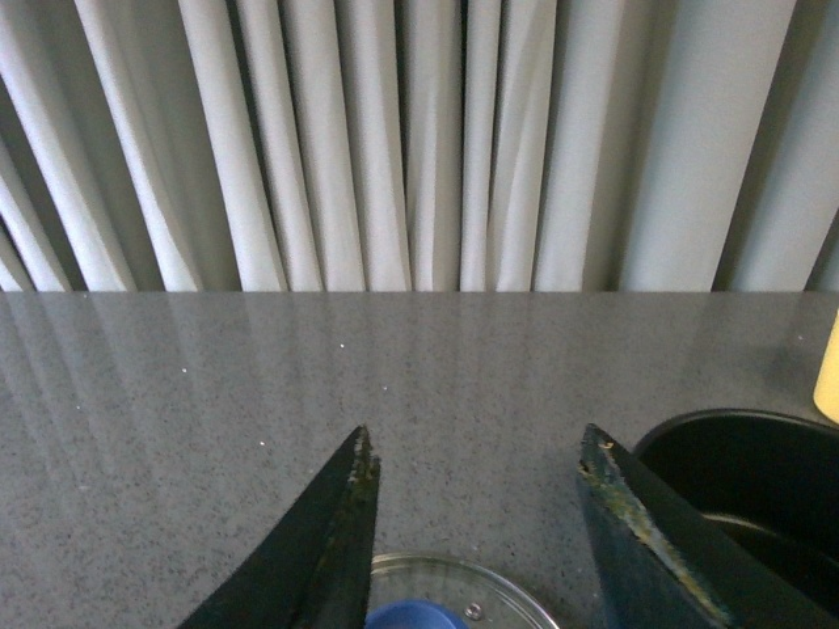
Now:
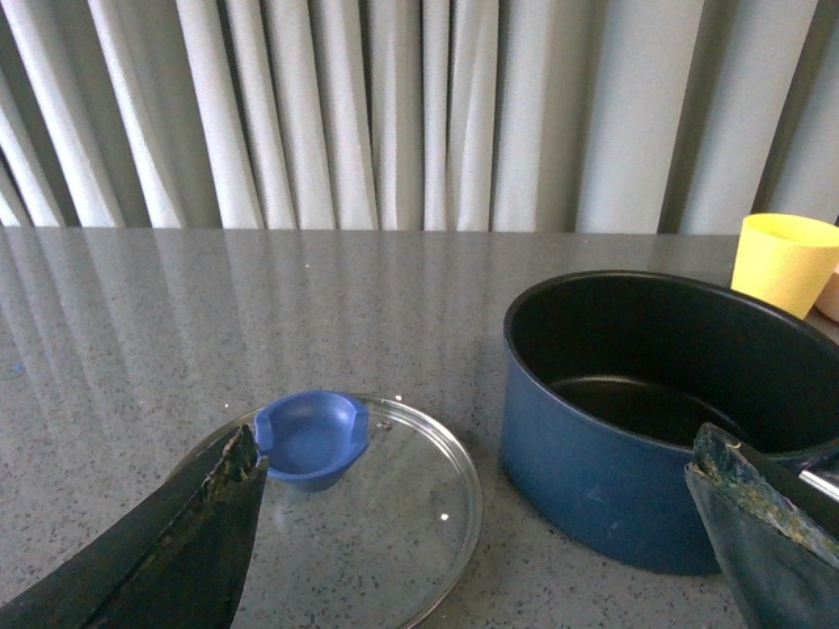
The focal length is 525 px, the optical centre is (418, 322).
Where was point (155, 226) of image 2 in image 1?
[169, 289]
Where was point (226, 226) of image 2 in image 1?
[246, 288]
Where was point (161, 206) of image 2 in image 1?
[174, 265]
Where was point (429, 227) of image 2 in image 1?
[466, 288]
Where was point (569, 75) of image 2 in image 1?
[623, 129]
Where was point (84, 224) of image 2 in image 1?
[91, 288]
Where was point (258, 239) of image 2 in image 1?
[284, 306]
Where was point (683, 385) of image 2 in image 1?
[801, 535]
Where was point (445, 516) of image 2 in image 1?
out of view
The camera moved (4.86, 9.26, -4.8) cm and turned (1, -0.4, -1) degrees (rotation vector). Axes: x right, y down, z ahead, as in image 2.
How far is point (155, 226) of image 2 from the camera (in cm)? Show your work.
In image 1: (169, 289)
Lens distortion: small
With the camera's turn undone = (169, 289) rotated by (-1, 0.4, 1) degrees = (174, 294)
Disparity in y = 294 - 226 = 68 px
Pixels from centre = 294 - 322 = -28 px
Depth = (focal length × move down - pixels from centre × move ahead) / disparity = (525 × 9.26 - (-28) × (-4.8)) / 68 = (4861.5 - 134.4) / 68 = 4727.1 / 68 = 69.5 cm
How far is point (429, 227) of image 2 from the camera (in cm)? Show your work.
In image 1: (466, 288)
Lens distortion: small
With the camera's turn undone = (466, 288) rotated by (-1, 0.4, 1) degrees = (470, 298)
Disparity in y = 298 - 227 = 71 px
Pixels from centre = 298 - 322 = -24 px
Depth = (focal length × move down - pixels from centre × move ahead) / disparity = (525 × 9.26 - (-24) × (-4.8)) / 71 = (4861.5 - 115.2) / 71 = 4746.3 / 71 = 66.8 cm
